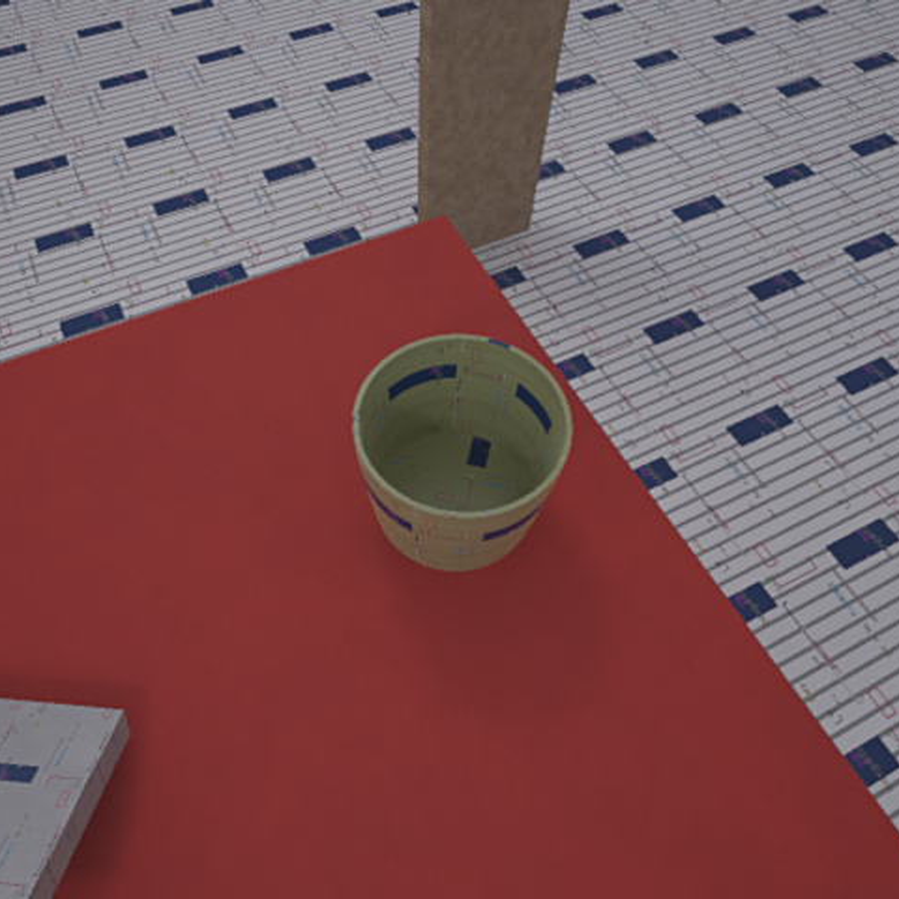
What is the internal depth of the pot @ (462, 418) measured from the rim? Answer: 10.6 cm
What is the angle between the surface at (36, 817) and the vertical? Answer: 63°
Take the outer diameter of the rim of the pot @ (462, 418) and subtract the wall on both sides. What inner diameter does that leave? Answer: 13.3 cm
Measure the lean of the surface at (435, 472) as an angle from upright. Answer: 90°
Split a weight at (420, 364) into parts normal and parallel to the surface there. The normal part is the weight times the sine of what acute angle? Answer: 3°
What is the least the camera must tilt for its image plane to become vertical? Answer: 59°
